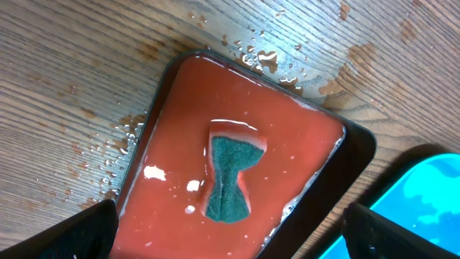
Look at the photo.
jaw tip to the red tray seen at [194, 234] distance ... 8 inches
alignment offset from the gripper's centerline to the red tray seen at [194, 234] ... 2 inches to the left, 6 inches down
